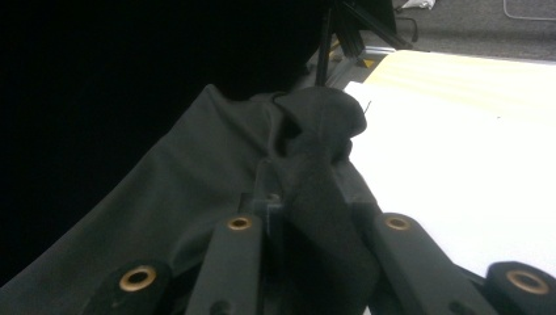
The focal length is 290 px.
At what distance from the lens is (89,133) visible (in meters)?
0.920

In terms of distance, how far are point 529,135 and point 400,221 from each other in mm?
285

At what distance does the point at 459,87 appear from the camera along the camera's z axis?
36.1 centimetres

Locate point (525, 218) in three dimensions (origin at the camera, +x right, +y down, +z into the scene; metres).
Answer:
(0.207, 0.051, 0.237)

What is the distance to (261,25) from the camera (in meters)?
1.215

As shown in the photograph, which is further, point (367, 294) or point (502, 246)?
point (502, 246)

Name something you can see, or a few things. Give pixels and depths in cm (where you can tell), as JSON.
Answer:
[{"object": "sheet", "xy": [459, 184], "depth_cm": 27.7}, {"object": "cloth", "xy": [315, 131]}]

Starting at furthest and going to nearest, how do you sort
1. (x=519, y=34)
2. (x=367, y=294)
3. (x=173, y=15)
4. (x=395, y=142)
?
1. (x=519, y=34)
2. (x=173, y=15)
3. (x=395, y=142)
4. (x=367, y=294)

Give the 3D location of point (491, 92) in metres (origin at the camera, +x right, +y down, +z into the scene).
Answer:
(0.254, -0.077, 0.336)

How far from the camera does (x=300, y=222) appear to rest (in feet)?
0.260

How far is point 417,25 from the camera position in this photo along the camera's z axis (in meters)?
1.415

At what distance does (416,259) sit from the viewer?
2.49 inches

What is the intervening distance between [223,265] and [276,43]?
1377 millimetres

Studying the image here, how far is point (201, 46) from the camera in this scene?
1.075 metres

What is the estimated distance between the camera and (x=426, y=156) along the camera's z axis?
0.309 m

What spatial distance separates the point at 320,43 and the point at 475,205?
1276 mm

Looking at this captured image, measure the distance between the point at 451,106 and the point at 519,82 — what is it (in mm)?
83

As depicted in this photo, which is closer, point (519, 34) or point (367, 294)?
point (367, 294)
